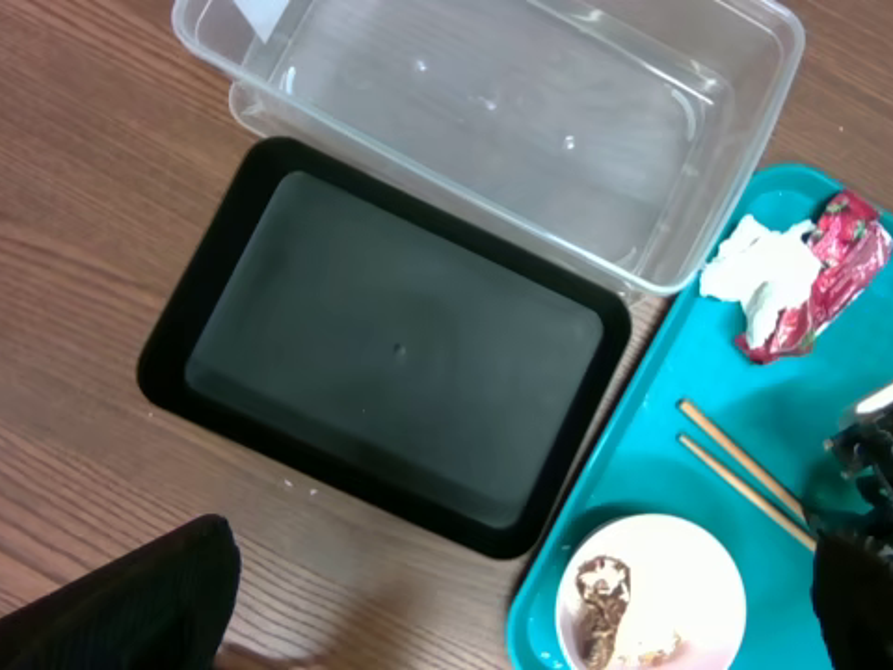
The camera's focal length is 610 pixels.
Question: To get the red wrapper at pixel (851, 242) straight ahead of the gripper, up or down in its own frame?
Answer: Move the gripper down.

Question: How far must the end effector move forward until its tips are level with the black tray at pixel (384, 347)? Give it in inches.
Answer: 12 inches.

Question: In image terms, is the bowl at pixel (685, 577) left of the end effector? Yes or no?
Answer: No

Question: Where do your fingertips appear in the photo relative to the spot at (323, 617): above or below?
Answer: The fingertips appear above the spot at (323, 617) in the photo.

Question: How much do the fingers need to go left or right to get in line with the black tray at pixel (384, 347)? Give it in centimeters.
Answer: Approximately 10 centimeters to the left.

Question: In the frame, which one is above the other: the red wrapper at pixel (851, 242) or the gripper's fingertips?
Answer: In the frame, the red wrapper at pixel (851, 242) is above the gripper's fingertips.

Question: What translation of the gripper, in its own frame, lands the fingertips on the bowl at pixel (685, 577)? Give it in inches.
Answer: The gripper should go 4 inches to the right, 10 inches down and 9 inches forward.

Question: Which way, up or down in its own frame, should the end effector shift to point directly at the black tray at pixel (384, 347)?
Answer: You'd move down.

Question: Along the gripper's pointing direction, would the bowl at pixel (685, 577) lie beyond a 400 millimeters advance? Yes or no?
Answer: No

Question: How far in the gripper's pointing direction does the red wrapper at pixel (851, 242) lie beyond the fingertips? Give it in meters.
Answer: Roughly 0.34 meters ahead of the tips.

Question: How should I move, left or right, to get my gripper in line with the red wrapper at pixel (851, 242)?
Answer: Right, that's it.

